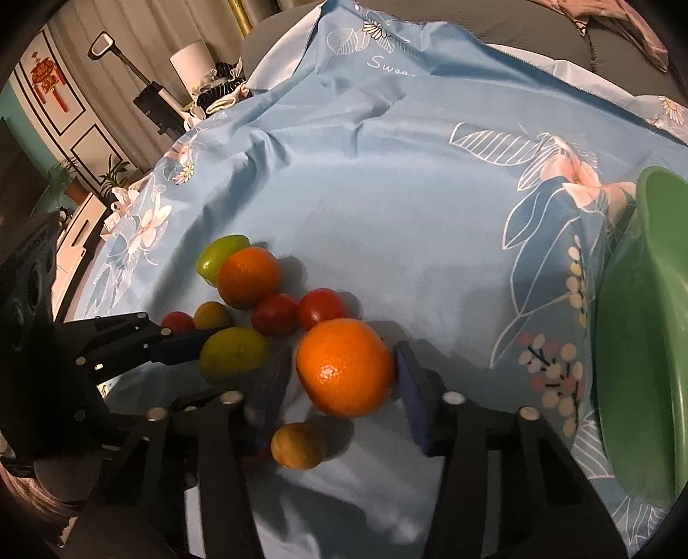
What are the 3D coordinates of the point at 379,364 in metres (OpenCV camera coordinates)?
(0.013, 0.033, 0.100)

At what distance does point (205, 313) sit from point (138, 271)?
174 mm

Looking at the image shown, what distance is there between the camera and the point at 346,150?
22.4cm

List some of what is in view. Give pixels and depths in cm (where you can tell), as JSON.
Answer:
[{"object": "large orange", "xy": [344, 368], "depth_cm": 9.7}, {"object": "green bowl", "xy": [645, 344]}]

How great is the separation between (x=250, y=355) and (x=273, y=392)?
52 millimetres

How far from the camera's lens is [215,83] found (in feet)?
1.59

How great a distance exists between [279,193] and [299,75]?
0.34 m

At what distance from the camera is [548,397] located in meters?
0.07

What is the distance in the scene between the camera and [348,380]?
0.10 metres

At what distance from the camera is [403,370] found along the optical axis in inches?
3.94

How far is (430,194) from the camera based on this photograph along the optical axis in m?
0.18

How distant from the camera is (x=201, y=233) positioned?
20.5cm

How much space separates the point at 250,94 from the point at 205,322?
65.3cm

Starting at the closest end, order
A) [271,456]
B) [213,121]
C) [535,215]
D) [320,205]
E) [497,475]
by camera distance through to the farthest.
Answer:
[497,475], [271,456], [535,215], [320,205], [213,121]

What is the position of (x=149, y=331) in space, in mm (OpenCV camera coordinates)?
(-119, 30, 125)

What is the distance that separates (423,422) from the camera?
0.07 meters

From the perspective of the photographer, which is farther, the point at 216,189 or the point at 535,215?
the point at 216,189

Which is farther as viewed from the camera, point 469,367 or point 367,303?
point 367,303
